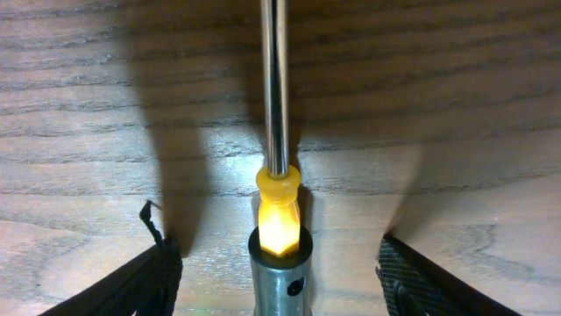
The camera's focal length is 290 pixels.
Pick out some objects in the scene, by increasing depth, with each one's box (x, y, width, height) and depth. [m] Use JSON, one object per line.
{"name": "dark metal tube", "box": [261, 0, 27, 178], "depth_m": 0.052}
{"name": "yellow screwdriver", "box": [256, 0, 45, 257], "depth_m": 0.065}
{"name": "dark metal tube", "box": [248, 226, 65, 90], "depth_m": 0.077}

